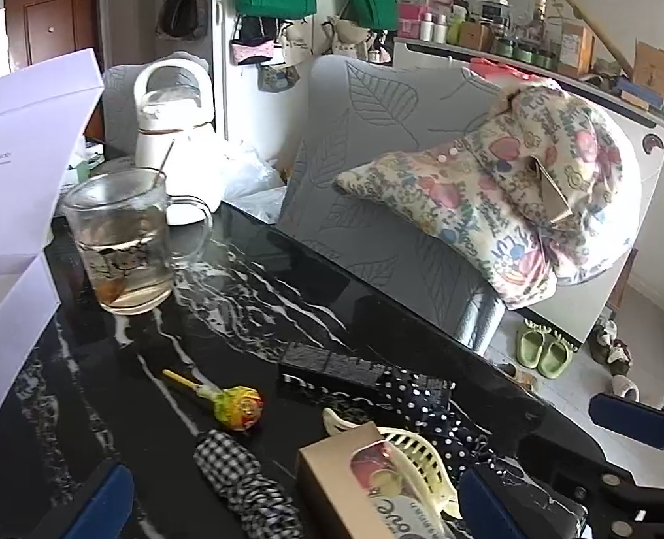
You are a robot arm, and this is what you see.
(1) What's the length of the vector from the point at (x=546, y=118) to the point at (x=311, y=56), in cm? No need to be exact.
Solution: Around 213 centimeters.
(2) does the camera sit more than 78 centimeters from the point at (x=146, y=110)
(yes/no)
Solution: no
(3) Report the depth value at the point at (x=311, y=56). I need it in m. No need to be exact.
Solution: Roughly 2.16 meters from the viewpoint.
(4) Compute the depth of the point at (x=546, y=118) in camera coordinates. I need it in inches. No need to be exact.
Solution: Maybe 14 inches.
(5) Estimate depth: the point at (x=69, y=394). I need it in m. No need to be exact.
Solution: Its depth is about 0.24 meters.
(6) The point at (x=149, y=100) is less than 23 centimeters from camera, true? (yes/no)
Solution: no
